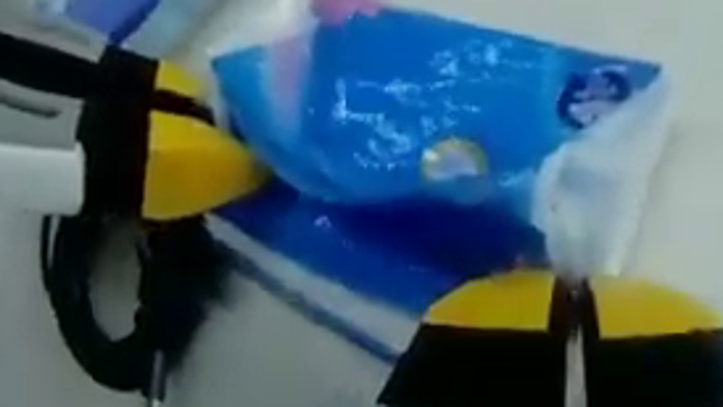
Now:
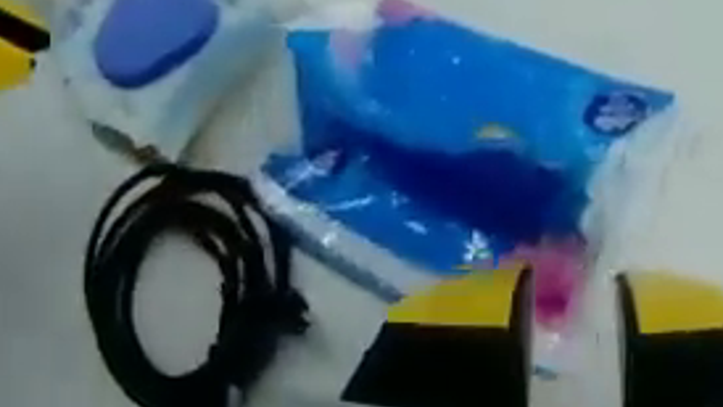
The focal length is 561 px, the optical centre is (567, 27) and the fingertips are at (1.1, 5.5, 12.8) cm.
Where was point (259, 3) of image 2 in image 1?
out of view
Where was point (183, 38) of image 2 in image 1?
[131, 10]
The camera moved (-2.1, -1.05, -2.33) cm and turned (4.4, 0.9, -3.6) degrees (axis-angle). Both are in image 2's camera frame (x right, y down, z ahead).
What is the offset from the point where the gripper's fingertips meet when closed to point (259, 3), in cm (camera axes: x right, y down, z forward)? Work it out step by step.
Match in image 1: out of view, so can't triangulate
Depth by eye ≈ 25.3 cm
Right of the camera ≈ -15.6 cm
Down from the camera ≈ -1.2 cm
From the fingertips = (right, down, depth) - fingertips = (-15.6, -1.2, 25.3) - (1.1, 5.5, 12.8) = (-16.7, -6.7, 12.5) cm
Would closing now pinch that exact spot? no
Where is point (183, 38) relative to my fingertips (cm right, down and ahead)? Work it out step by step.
Match in image 1: (131, 10)
Lens distortion: too large to triangulate
Depth by eye ≈ 24.3 cm
Right of the camera ≈ -20.1 cm
Down from the camera ≈ 0.6 cm
From the fingertips = (right, down, depth) - fingertips = (-20.1, 0.6, 24.3) - (1.1, 5.5, 12.8) = (-21.2, -4.9, 11.5) cm
Would closing now pinch that exact spot? no
